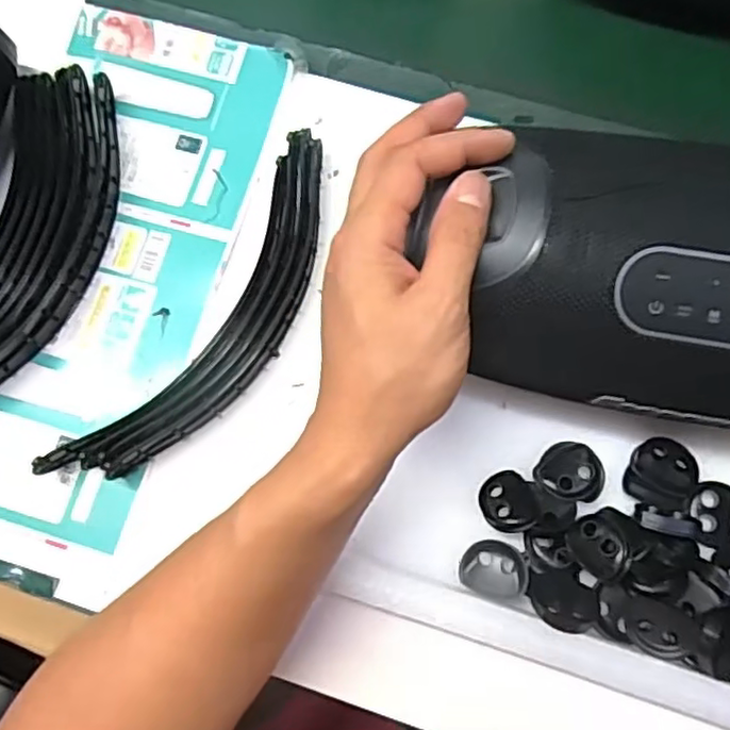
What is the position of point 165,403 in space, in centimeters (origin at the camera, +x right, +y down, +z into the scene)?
(-11.6, 2.3, 40.1)

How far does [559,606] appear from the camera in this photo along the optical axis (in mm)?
358

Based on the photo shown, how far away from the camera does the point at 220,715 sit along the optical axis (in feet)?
1.041

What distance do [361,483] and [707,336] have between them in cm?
15.9

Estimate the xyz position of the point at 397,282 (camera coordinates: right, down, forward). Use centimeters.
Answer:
(1.3, -3.4, 28.0)

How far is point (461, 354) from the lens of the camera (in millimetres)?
279

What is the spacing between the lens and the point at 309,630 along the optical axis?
0.393 metres

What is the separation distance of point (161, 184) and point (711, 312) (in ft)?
1.137

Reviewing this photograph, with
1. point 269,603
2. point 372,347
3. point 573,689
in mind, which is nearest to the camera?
point 372,347

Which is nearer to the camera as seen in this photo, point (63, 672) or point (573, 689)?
point (63, 672)

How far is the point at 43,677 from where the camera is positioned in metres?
0.310

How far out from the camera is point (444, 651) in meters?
0.398

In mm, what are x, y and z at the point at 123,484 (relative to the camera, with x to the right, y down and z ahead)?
(-145, 72, 414)

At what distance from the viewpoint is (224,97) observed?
472mm

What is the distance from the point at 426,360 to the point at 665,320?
4.21 inches

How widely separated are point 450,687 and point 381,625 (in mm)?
52

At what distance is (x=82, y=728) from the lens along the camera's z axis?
0.943ft

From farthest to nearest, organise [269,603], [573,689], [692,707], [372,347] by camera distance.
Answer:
[573,689] > [692,707] > [269,603] > [372,347]

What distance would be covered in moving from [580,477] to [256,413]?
0.197 m

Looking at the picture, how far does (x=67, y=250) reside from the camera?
1.396 feet

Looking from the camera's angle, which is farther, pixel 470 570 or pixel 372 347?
pixel 470 570

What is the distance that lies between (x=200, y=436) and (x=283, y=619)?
0.482 feet

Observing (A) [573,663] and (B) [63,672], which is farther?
(A) [573,663]
